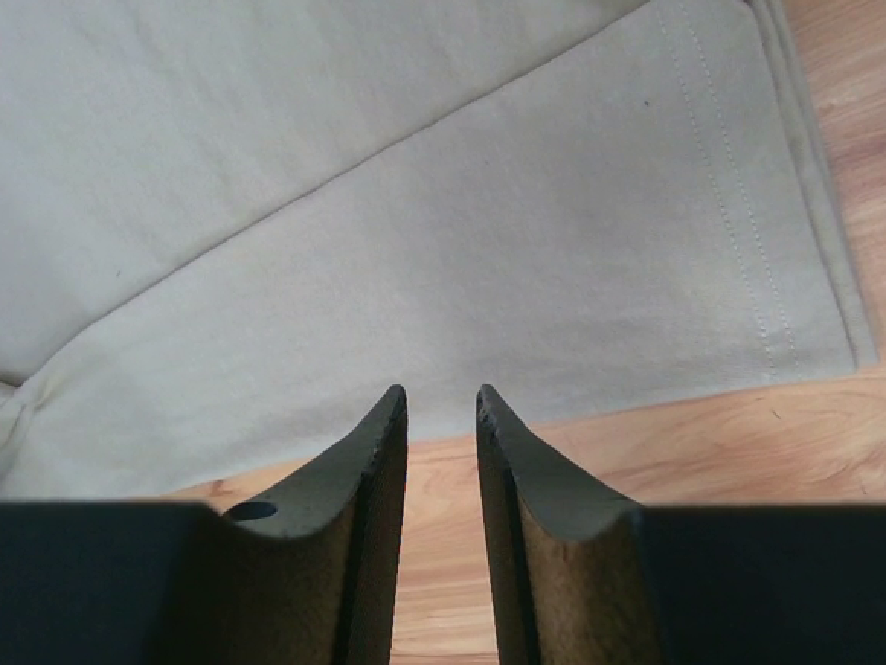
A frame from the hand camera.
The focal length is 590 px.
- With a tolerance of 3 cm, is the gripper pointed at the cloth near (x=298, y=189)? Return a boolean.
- false
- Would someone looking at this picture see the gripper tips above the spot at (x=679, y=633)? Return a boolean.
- true
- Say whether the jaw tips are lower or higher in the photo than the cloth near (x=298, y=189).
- lower
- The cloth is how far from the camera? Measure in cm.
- 23.3 cm
